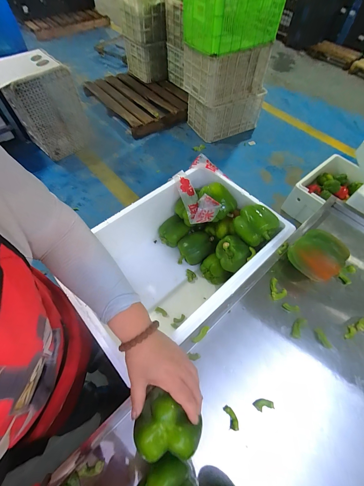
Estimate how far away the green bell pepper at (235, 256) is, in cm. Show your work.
Opposite edges: (219, 240), (243, 265)
Real size: about 9.4 cm
Apparent size = sqrt((243 - 219)^2 + (265 - 240)^2) = 35 px
Focal length: about 220 px
Depth = focal length * real size / apparent size = 220 * 9.4 / 35 = 59.1 cm
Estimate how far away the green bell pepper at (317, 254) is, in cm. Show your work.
Opposite edges: (296, 239), (340, 272)
Real size: about 12.4 cm
Apparent size = sqrt((340 - 296)^2 + (272 - 239)^2) = 55 px
Depth = focal length * real size / apparent size = 220 * 12.4 / 55 = 49.6 cm
